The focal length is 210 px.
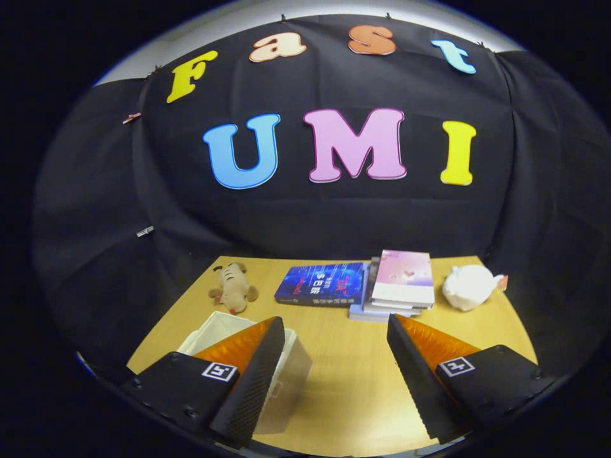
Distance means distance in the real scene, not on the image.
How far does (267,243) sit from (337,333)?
56.5cm

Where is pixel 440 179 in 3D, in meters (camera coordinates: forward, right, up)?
(0.680, 0.521, 0.236)

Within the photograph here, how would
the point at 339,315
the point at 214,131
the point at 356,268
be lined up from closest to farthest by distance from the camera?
1. the point at 339,315
2. the point at 356,268
3. the point at 214,131

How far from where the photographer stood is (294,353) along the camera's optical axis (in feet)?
1.007

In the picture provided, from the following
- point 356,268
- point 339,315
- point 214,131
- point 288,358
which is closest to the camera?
point 288,358

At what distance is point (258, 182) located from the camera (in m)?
0.811

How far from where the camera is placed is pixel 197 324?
564mm

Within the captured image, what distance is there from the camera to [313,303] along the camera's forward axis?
22.46 inches

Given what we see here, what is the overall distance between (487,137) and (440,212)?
18.55 inches

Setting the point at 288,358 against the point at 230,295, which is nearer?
the point at 288,358

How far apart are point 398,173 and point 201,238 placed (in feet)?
3.257

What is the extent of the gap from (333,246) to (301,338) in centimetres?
48.0

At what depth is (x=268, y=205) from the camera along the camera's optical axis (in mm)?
848

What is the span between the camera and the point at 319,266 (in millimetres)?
708

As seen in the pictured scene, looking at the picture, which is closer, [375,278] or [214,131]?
[375,278]

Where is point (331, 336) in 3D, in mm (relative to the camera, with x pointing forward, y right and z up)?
(472, 58, -318)

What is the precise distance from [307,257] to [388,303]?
50.6 cm

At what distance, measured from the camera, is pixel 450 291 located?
1.447 ft

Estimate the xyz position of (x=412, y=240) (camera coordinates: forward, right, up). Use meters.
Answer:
(0.804, 0.450, -0.055)

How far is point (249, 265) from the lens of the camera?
0.893 metres

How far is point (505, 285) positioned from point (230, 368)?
0.675 meters

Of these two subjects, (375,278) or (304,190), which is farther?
(304,190)

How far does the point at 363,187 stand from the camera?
74.9 cm
